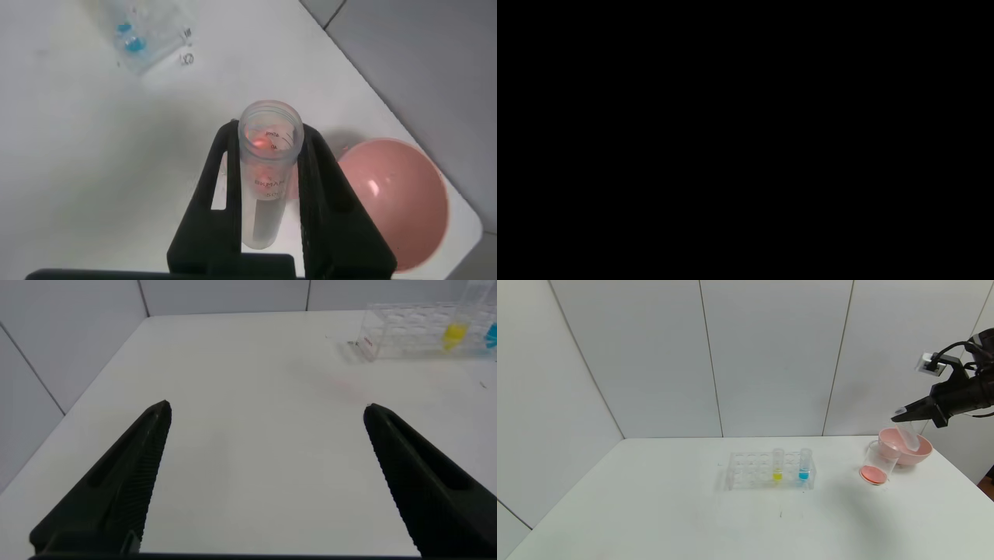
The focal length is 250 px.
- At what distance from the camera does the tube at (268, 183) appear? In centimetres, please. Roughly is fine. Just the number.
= 12
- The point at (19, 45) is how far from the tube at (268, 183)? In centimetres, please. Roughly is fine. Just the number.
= 40
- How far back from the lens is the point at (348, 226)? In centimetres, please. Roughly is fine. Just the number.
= 7
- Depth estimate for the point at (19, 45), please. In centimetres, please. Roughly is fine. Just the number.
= 33
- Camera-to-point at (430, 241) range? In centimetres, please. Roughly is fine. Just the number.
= 29
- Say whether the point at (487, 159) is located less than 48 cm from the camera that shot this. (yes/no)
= Yes.
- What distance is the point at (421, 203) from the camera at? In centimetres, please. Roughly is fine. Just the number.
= 31
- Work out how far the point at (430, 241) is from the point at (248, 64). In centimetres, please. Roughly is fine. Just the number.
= 32
